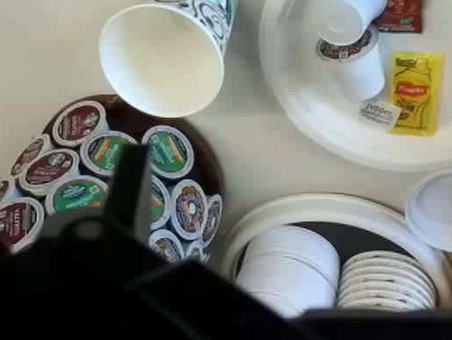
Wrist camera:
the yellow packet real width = 1.5 inches
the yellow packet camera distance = 20.0 inches
